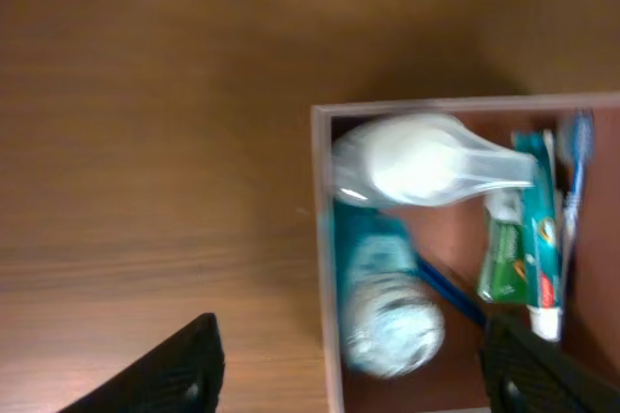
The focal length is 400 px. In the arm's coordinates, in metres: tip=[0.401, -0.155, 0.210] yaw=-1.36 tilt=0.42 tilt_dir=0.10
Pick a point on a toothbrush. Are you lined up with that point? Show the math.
Toothbrush: at (576, 132)
Spot straight below the gripper: (343, 253)
Gap right in the picture ≈ 0.162 m
Gap up in the picture ≈ 0.070 m
Picture right, in the arm's axes = (cos(yaw), sin(yaw)) = (cos(-1.36), sin(-1.36)) = (0.209, -0.978)
Picture up, in the arm's axes = (-sin(yaw), cos(yaw)) = (0.978, 0.209)
Move = gap right * picture right + gap up * picture up = 0.162 * (0.209, -0.978) + 0.070 * (0.978, 0.209) = (0.102, -0.144) m
Target = tip + move = (0.401, -0.155) + (0.102, -0.144) = (0.503, -0.299) m
Length of the move = sqrt(0.102^2 + (-0.144)^2) = 0.176 m
Lined up (within 0.02 m)? 0.176 >= 0.02, so no
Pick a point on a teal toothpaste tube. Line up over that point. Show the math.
Teal toothpaste tube: at (543, 268)
Spot straight below the gripper: (343, 253)
Gap right in the picture ≈ 0.142 m
Gap up in the picture ≈ -0.025 m
Picture right, in the arm's axes = (cos(yaw), sin(yaw)) = (cos(-1.36), sin(-1.36)) = (0.209, -0.978)
Picture up, in the arm's axes = (-sin(yaw), cos(yaw)) = (0.978, 0.209)
Move = gap right * picture right + gap up * picture up = 0.142 * (0.209, -0.978) + (-0.025) * (0.978, 0.209) = (0.005, -0.144) m
Target = tip + move = (0.401, -0.155) + (0.005, -0.144) = (0.406, -0.299) m
Length of the move = sqrt(0.005^2 + (-0.144)^2) = 0.144 m
Already lined up (within 0.02 m)? 0.144 >= 0.02, so no
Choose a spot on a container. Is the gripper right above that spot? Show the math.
Container: at (604, 340)
Spot straight below the gripper: (343, 253)
Gap right in the picture ≈ 0.186 m
Gap up in the picture ≈ -0.076 m
Picture right, in the arm's axes = (cos(yaw), sin(yaw)) = (cos(-1.36), sin(-1.36)) = (0.209, -0.978)
Picture up, in the arm's axes = (-sin(yaw), cos(yaw)) = (0.978, 0.209)
Move = gap right * picture right + gap up * picture up = 0.186 * (0.209, -0.978) + (-0.076) * (0.978, 0.209) = (-0.035, -0.198) m
Target = tip + move = (0.401, -0.155) + (-0.035, -0.198) = (0.366, -0.353) m
Length of the move = sqrt((-0.035)^2 + (-0.198)^2) = 0.201 m
Lined up (within 0.02 m)? 0.201 >= 0.02, so no
